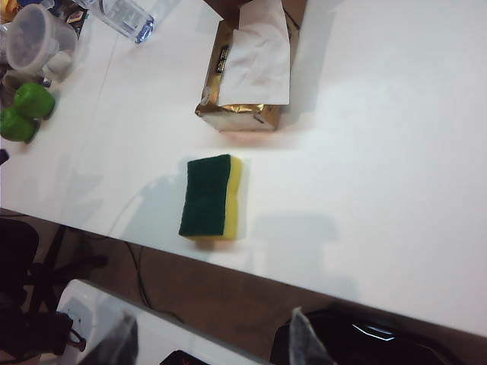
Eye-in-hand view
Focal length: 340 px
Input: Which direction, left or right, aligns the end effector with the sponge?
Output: Left.
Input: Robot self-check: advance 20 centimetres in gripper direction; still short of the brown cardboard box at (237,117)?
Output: Yes.
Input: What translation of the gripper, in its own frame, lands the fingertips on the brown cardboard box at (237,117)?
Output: Left 1.0 centimetres; down 7.1 centimetres; forward 33.6 centimetres.
